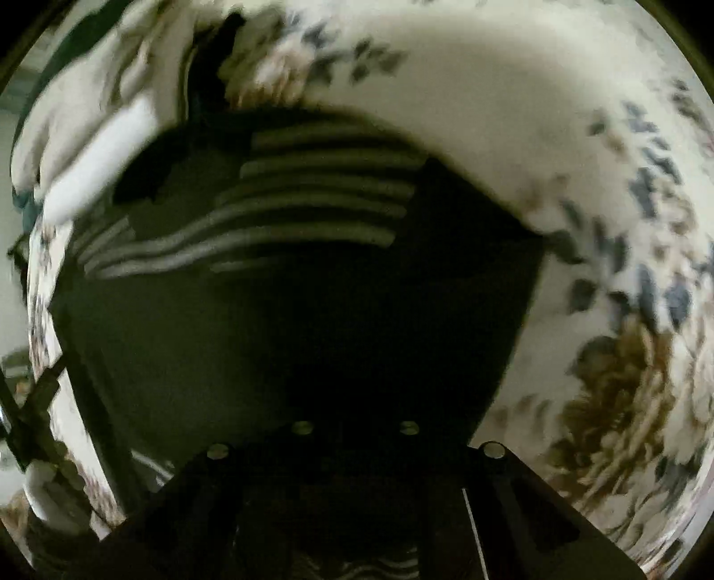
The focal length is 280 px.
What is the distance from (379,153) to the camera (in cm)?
13.4

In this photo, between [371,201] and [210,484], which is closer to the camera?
[210,484]

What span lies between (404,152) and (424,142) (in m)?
0.013

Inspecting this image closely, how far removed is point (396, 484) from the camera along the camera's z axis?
0.070 meters

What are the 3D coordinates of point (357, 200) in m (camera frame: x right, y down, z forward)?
(0.003, -0.054, 0.136)

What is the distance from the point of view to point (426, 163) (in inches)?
5.09

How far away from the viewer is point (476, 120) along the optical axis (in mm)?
120

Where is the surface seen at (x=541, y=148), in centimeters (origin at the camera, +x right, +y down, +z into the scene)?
(11.0, -9.1, 11.2)

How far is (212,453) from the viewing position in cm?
7.3

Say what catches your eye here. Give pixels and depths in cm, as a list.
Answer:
- blanket (557,147): 10.9 cm

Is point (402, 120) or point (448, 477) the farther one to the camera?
point (402, 120)

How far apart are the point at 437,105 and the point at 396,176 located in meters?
0.058

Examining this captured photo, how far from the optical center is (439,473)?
6.9cm

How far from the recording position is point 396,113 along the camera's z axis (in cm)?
13.1

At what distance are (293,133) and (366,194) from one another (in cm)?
6.5

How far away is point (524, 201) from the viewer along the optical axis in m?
0.118

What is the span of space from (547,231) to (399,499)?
142mm
